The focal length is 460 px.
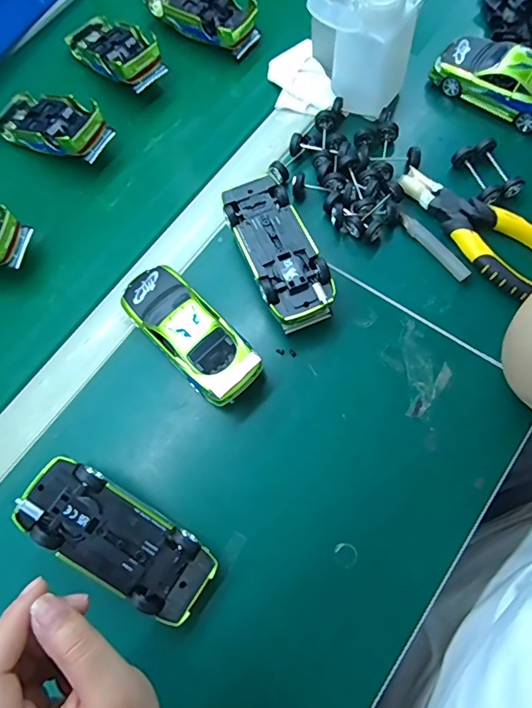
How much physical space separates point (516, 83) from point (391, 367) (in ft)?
0.900

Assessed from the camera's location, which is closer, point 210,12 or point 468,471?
point 468,471

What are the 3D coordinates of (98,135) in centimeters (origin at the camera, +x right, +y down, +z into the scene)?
(-15.4, -20.2, 42.9)

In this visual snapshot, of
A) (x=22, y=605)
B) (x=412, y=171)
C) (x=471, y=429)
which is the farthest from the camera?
(x=412, y=171)

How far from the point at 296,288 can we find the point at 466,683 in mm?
279

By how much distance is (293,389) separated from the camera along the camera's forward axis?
36.1 cm

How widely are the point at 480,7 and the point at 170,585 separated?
61.2 cm

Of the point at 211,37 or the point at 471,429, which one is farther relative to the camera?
the point at 211,37

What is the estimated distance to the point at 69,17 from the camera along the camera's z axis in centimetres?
53.3

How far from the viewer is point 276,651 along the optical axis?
303 mm

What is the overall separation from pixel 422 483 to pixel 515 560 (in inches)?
4.54

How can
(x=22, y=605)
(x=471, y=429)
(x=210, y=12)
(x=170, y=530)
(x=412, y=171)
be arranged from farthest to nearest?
(x=210, y=12)
(x=412, y=171)
(x=471, y=429)
(x=170, y=530)
(x=22, y=605)

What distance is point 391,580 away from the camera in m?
0.311

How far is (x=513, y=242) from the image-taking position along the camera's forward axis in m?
0.388

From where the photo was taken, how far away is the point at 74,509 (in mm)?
297

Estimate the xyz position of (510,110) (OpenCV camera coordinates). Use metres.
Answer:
(0.219, -0.218, 0.416)

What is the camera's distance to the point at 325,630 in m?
0.304

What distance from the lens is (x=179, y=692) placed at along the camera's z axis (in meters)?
0.291

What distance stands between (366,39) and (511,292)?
0.765ft

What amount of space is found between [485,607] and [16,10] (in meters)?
0.705

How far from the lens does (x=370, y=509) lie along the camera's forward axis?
0.332 meters

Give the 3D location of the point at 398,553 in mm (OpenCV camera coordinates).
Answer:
(91, 139, 319)
